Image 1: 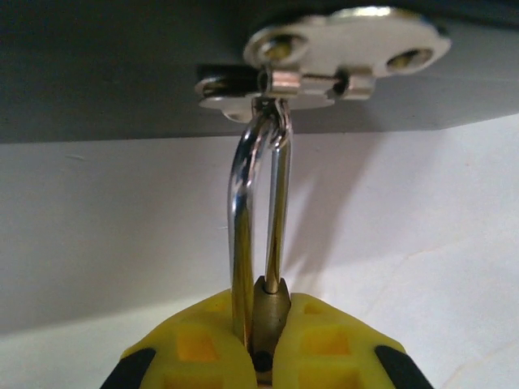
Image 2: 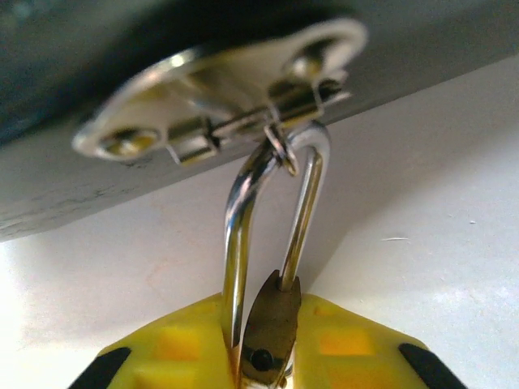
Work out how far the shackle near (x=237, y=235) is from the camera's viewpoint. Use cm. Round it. 7 centimeters
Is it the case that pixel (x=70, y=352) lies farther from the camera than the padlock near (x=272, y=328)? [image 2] Yes
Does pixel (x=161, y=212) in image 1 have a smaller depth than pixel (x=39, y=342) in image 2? Yes
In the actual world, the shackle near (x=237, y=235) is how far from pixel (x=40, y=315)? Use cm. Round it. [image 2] 12 centimeters
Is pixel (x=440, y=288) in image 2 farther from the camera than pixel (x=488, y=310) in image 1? No
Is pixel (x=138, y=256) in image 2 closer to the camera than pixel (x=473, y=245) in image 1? Yes
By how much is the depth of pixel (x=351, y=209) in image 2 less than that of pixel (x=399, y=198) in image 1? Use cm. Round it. 4 centimeters
